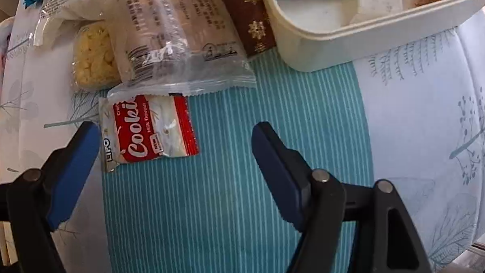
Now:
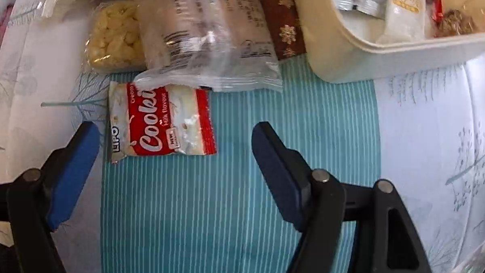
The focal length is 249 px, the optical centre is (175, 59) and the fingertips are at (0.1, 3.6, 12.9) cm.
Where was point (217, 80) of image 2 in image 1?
[186, 85]
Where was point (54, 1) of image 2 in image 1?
[42, 30]
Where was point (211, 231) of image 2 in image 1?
[205, 229]
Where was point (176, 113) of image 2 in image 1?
[157, 120]
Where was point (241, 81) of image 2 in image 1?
[210, 83]
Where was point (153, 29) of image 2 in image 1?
[120, 47]
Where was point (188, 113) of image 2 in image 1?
[169, 118]
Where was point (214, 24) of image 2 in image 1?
[172, 34]
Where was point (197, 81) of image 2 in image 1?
[166, 89]
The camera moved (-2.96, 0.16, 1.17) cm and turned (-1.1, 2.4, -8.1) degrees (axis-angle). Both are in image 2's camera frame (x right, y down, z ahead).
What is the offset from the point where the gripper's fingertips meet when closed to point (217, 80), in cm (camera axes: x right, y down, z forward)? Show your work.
Same point in image 1: (186, 85)
Lens distortion: small
Without the rotation = (186, 85) rotated by (1.1, -2.4, 8.1) degrees = (172, 81)
Parallax in x = 172 - 217 = -45 px
Pixels from centre = 172 - 175 = -3 px
Depth = (focal length × move right - pixels from centre × move ahead) / parallax = (249 × (-2.96) - (-3) × 1.17) / (-45) = (-737.04 - (-3.51)) / (-45) = -733.53 / (-45) = 16.3 cm
Right of the camera = (x - centre x) × depth / focal length = (217 - 175) × 16.3 / 249 = 2.7 cm
Down from the camera = (y - centre y) × depth / focal length = (80 - 59) × 16.3 / 249 = 1.4 cm
Offset = (right, down, depth) - fingertips = (2.7, 1.4, 16.3) - (0.1, 3.6, 12.9) = (2.6, -2.2, 3.4) cm
Between the fingers? no
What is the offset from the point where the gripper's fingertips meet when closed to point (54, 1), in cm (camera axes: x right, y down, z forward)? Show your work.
Same point in image 1: (42, 30)
Lens distortion: too large to triangulate
Estimated depth ≈ 23.9 cm
Right of the camera ≈ -13.0 cm
Down from the camera ≈ -6.2 cm
Offset = (right, down, depth) - fingertips = (-13.0, -6.2, 23.9) - (0.1, 3.6, 12.9) = (-13.1, -9.8, 11.0) cm
Between the fingers? no
